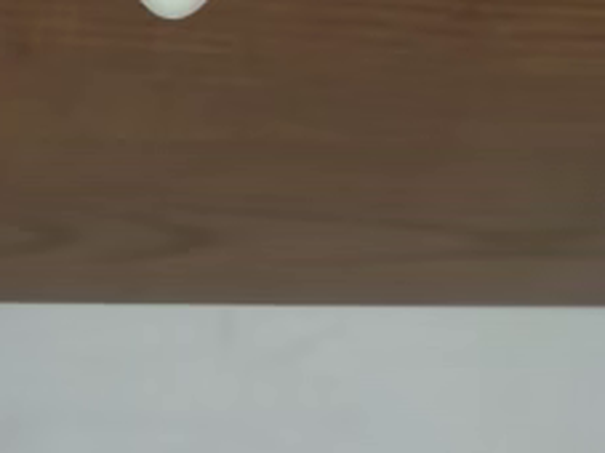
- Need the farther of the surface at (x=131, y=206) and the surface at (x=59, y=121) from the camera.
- the surface at (x=131, y=206)
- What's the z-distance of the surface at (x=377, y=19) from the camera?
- roughly 368 millimeters
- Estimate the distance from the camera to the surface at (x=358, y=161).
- roughly 468 millimeters
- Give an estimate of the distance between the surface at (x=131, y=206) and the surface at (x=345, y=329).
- roughly 201 millimeters
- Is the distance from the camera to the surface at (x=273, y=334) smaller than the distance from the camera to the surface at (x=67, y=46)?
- no
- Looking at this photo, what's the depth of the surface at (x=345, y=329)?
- roughly 623 millimeters
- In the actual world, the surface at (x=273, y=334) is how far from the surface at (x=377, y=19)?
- roughly 295 millimeters
